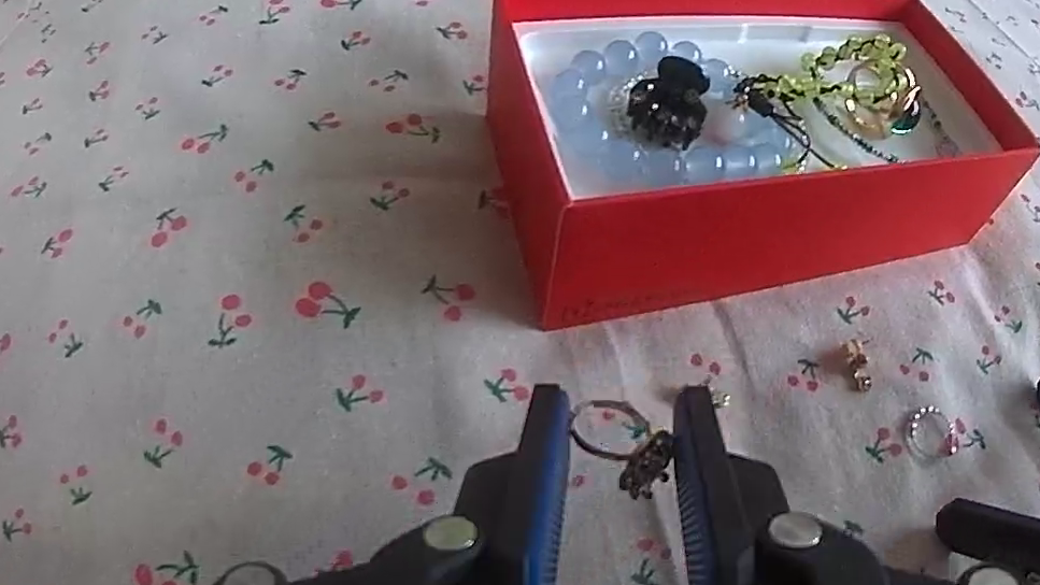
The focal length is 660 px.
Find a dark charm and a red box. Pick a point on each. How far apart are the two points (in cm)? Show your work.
Dark charm: pixel (666, 111), depth ≈ 18.7 cm
Red box: pixel (630, 252), depth ≈ 16.9 cm
Gap across the image ≈ 4.1 cm
Depth gap = 18.7 - 16.9 = 1.8 cm
Distance = sqrt(gap across the image^2 + depth gap^2) = sqrt(4.1^2 + 1.8^2) = 4.5 cm
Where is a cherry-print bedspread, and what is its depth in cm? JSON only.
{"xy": [158, 286], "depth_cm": 16.4}
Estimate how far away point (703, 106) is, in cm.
19.0
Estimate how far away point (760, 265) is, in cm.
19.6
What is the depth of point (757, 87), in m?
0.202
